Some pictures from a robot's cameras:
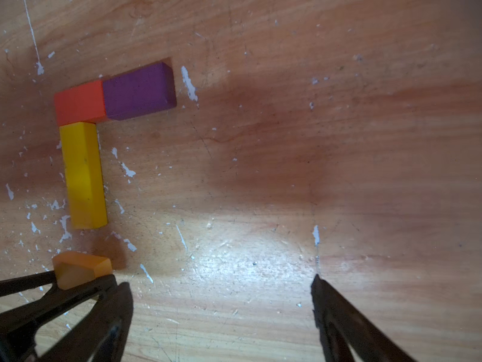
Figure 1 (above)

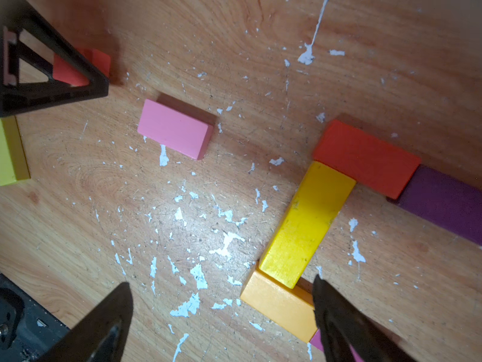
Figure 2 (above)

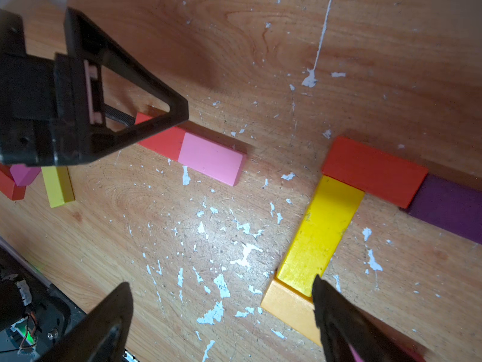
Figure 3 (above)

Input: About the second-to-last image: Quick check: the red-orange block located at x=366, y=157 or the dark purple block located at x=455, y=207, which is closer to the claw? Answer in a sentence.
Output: The red-orange block is the closer one.
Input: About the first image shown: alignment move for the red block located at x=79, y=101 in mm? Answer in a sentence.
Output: 128 millimeters left and 63 millimeters up should do it.
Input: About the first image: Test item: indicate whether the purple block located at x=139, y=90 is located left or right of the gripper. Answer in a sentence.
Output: I'd say left.
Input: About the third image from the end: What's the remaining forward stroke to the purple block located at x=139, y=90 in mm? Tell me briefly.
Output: Approx. 107 millimeters.
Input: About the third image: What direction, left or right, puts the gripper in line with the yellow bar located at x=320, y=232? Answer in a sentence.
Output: The answer is right.
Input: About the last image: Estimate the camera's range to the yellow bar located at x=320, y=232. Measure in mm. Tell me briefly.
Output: Looks like 159 millimeters.
